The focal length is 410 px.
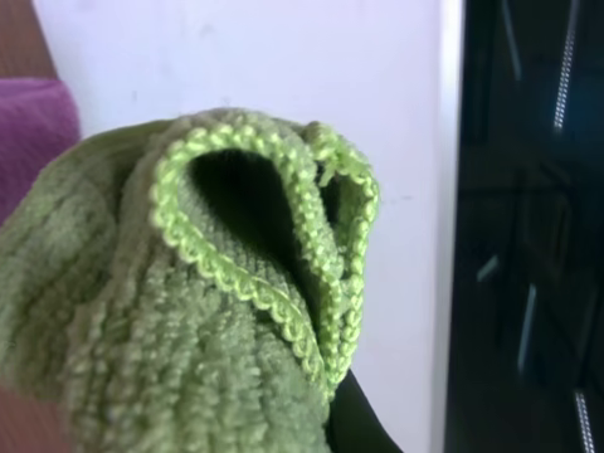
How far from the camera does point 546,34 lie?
1.470 metres

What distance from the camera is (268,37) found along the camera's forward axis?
37.0cm

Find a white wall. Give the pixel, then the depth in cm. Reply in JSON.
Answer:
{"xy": [272, 63], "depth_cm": 37.9}

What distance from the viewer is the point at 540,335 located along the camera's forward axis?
8.818ft

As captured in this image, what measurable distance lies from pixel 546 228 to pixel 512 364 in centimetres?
137.0

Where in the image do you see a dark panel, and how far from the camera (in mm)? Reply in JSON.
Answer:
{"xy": [576, 227], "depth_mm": 2013}

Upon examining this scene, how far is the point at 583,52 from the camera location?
4.965 ft

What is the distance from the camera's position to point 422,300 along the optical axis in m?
0.481

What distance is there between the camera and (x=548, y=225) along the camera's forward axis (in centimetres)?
204.2

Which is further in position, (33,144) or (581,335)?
(581,335)

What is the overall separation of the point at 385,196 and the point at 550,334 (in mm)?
2825

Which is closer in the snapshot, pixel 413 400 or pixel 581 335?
pixel 413 400

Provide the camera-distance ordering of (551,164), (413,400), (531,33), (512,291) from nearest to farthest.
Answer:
(413,400), (531,33), (551,164), (512,291)

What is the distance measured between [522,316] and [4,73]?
2998 mm

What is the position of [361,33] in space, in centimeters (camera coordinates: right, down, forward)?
(5.3, -17.3, 36.5)

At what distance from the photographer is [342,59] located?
37.5cm

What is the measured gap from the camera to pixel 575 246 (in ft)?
6.990

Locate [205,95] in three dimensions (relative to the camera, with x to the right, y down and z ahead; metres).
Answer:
(-0.093, -0.127, 0.395)

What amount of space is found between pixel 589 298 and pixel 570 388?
888mm
